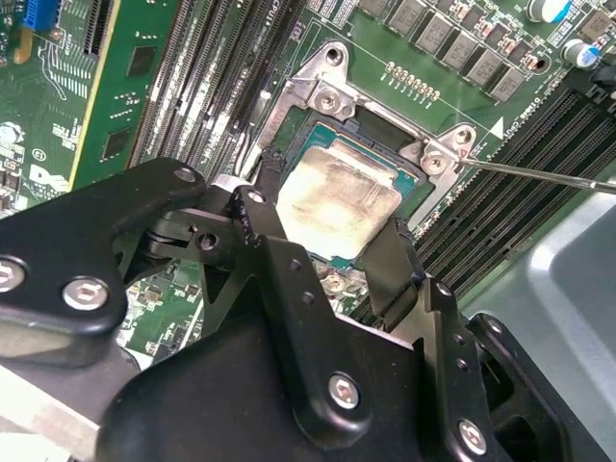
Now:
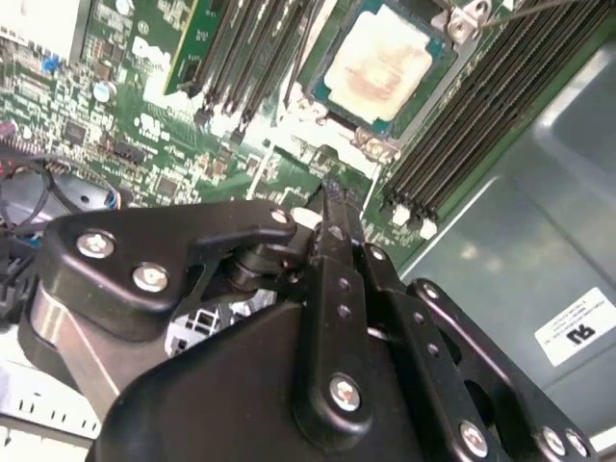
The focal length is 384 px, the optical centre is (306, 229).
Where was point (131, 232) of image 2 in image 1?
on the gripper
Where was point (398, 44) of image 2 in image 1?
[358, 182]
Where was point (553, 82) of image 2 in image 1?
[553, 214]
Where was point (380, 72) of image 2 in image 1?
[337, 210]
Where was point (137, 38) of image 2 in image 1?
[35, 165]
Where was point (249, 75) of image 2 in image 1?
hidden
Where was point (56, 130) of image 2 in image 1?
out of view
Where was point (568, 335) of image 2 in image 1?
out of view
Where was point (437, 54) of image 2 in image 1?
[409, 188]
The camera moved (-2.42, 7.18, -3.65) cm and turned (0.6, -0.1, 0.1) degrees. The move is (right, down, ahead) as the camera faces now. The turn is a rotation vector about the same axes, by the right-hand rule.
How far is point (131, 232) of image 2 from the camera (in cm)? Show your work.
Match in image 1: it moves with the camera, so can't triangulate
Depth ≈ 7.7 cm
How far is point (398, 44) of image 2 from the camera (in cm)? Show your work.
Match in image 1: (358, 182)
Lens distortion: small
With the camera's turn undone = (358, 182) rotated by (-0.6, 0.1, -0.1) degrees = (359, 186)
Parallax in y = 186 - 44 = 142 px
Pixels from centre = 186 - 229 = -43 px
Depth = (focal length * move down - pixels from centre * move ahead) / parallax = (384 * 7.18 - (-43) * (-3.65)) / 142 = (2757.12 - 156.95) / 142 = 2600.17 / 142 = 18.3 cm
